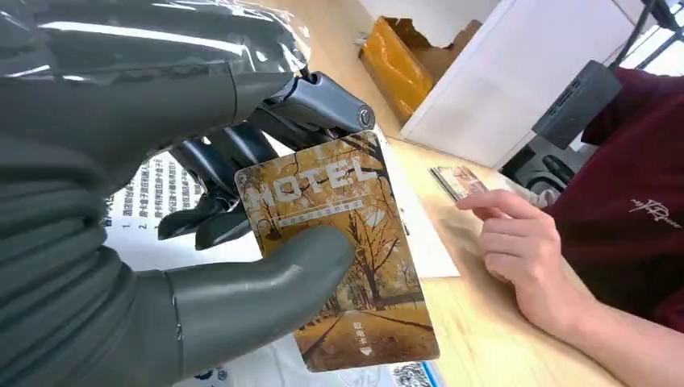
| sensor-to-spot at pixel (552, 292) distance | 11 in. |
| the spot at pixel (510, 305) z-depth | 12 in. |
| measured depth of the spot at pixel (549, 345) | 12 in. |
